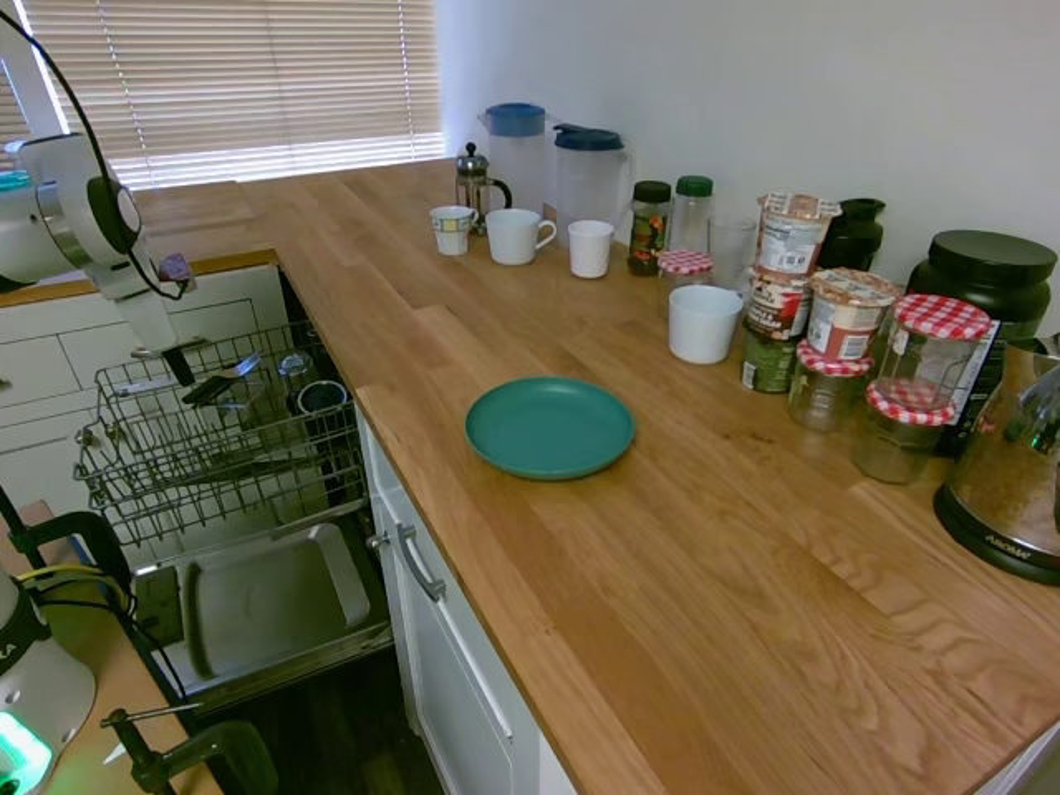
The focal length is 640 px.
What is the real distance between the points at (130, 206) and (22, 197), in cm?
10.2
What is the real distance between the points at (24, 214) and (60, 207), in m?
0.035
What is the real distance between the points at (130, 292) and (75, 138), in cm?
17.9
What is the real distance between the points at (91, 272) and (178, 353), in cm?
16.2
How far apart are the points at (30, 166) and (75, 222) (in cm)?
11.9
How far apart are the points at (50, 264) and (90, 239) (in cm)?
5.3
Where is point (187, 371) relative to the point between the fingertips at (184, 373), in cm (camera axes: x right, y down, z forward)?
1.0, -0.2, -1.0
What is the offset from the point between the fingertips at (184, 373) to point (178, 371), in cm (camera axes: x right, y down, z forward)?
0.0, -0.2, -1.9
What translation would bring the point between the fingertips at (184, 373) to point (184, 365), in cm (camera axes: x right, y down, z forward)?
1.0, -1.1, -1.9
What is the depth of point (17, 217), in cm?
67.0
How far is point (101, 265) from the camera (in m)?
0.792
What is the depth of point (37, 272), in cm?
70.2
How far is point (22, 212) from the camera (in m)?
0.671
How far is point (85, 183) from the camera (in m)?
0.695
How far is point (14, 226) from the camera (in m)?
0.669
